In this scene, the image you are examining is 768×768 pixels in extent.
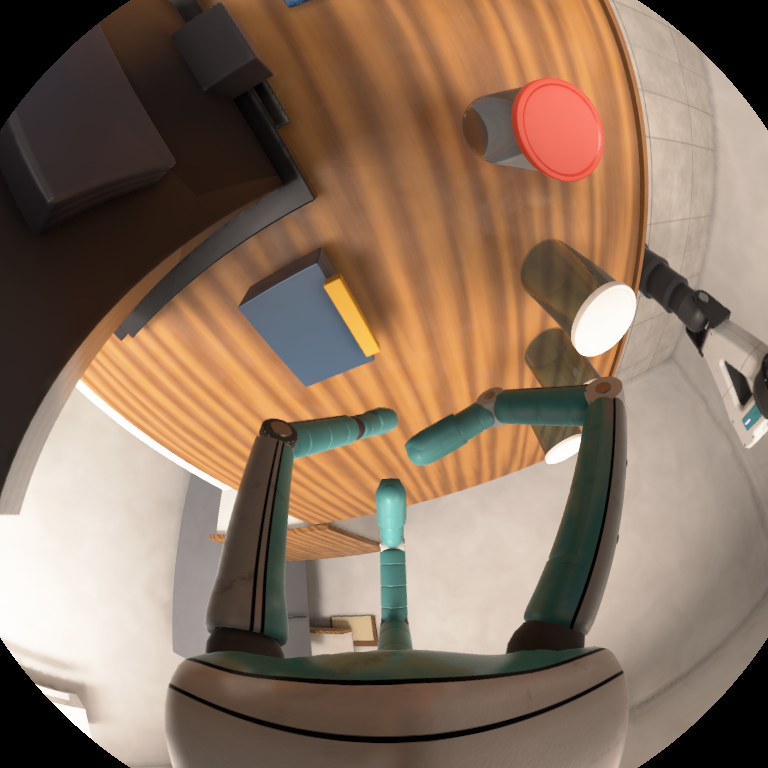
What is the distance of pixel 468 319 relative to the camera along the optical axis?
1.299 ft

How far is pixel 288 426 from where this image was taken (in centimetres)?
9.8

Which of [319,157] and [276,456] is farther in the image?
[319,157]

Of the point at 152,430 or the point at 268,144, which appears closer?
the point at 268,144

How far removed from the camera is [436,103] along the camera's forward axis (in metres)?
0.179

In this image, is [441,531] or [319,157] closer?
[319,157]

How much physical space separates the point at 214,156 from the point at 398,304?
0.957ft

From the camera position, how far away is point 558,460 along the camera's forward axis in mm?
522

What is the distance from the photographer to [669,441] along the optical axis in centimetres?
158.4

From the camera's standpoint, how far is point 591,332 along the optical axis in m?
0.253

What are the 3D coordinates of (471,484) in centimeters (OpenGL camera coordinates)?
(30.8, -35.3, -90.0)

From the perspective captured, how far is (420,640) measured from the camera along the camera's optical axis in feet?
5.057

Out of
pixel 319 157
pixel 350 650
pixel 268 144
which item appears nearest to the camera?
pixel 268 144

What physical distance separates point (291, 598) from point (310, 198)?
236.8 centimetres

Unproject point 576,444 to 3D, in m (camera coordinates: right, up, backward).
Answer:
(0.405, -0.127, -0.478)

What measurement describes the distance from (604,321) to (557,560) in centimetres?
31.7

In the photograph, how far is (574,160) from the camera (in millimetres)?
136

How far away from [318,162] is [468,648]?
8.679 feet

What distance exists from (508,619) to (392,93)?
261.3 centimetres

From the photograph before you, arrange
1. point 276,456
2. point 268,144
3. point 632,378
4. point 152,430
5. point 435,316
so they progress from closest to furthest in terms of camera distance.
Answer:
point 276,456 < point 268,144 < point 435,316 < point 152,430 < point 632,378

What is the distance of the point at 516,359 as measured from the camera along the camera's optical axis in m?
0.470

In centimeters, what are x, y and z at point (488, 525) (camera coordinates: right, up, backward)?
(87.2, -118.1, -199.8)

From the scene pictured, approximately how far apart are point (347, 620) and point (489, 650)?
123.4cm
